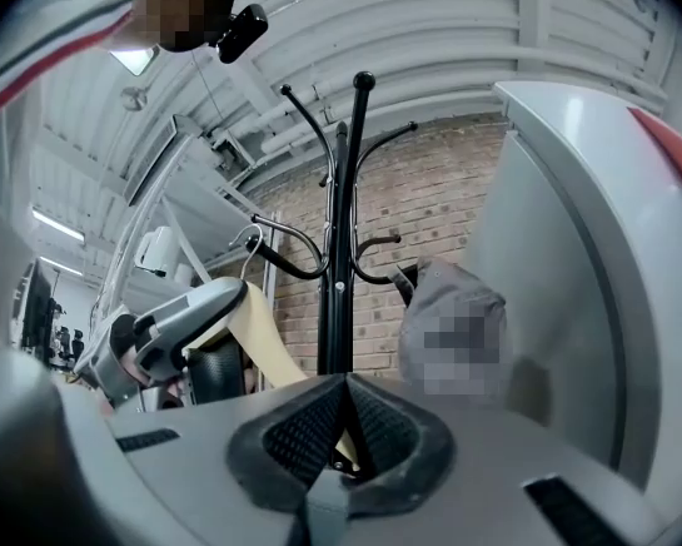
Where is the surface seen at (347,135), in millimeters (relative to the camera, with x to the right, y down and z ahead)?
(13, -313, 383)

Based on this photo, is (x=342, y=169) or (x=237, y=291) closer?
(x=237, y=291)

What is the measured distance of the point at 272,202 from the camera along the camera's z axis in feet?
4.230

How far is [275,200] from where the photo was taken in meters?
1.274

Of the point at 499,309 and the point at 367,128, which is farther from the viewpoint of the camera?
the point at 367,128

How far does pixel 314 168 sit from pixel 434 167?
78.5cm

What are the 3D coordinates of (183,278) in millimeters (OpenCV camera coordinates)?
(-838, 21, 844)

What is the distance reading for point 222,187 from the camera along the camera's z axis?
0.728 metres

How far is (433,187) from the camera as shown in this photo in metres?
0.825

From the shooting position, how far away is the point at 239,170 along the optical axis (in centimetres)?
140.1

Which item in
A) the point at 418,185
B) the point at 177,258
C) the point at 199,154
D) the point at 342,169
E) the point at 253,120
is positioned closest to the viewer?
the point at 342,169

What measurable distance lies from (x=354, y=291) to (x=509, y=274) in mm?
594

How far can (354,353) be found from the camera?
711 millimetres

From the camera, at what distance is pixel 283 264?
0.740 ft

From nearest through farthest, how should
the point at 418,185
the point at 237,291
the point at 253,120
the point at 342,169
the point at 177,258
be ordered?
the point at 237,291 < the point at 342,169 < the point at 177,258 < the point at 418,185 < the point at 253,120

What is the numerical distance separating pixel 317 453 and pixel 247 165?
72.03 inches

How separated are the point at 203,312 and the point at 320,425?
0.362 feet

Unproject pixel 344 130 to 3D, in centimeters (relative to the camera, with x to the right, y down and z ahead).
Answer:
(0.7, -33.4, 39.0)

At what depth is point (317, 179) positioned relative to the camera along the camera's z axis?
1.176m

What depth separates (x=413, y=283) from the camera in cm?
22.9

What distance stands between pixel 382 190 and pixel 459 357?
0.938 meters

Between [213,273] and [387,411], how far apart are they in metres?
1.578

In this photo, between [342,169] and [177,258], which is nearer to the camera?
[342,169]
